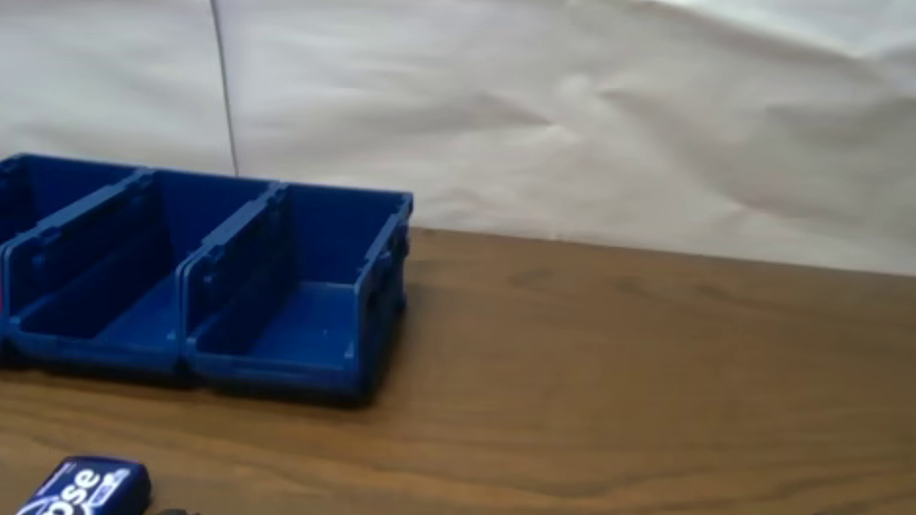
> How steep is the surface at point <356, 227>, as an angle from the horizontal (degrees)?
About 90 deg
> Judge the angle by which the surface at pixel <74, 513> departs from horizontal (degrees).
About 3 deg
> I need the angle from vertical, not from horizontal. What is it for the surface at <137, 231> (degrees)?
About 2 deg
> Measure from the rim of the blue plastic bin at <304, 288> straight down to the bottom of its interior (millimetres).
About 79 mm
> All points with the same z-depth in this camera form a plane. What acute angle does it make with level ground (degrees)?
About 65 deg
